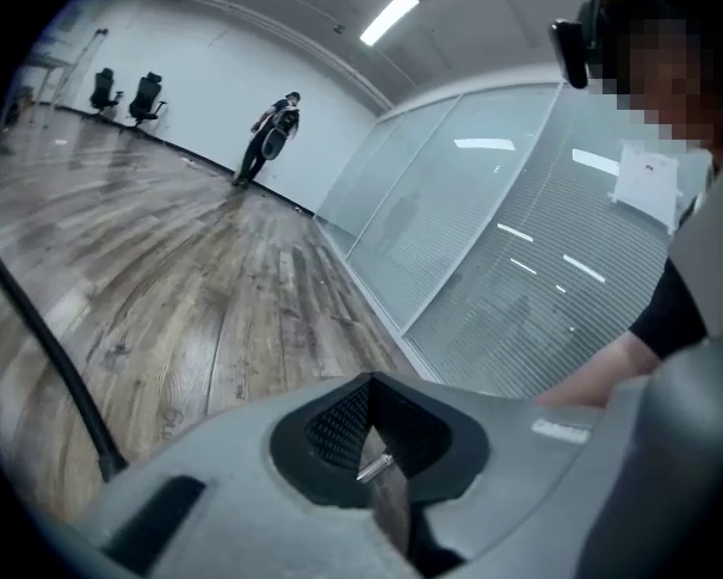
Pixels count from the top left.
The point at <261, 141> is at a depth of 80.2 in.
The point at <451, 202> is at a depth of 42.6 in.
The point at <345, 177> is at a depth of 115.6 in.
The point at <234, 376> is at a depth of 14.8 in.
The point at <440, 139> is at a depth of 52.4 in.
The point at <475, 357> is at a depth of 28.7 in.
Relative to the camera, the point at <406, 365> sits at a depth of 35.0 in.
